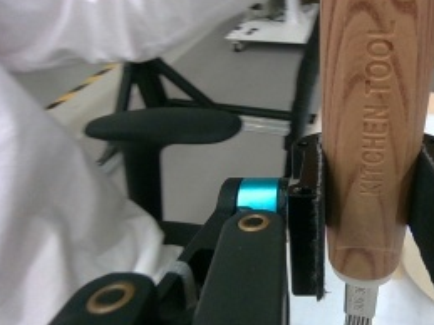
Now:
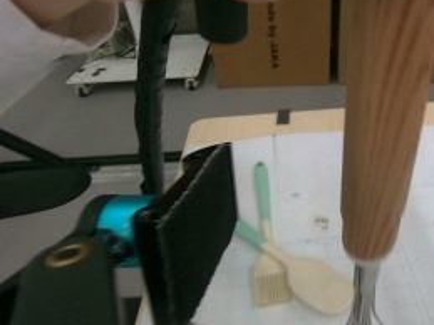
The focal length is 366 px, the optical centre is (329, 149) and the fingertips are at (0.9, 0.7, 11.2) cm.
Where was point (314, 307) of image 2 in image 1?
[425, 292]
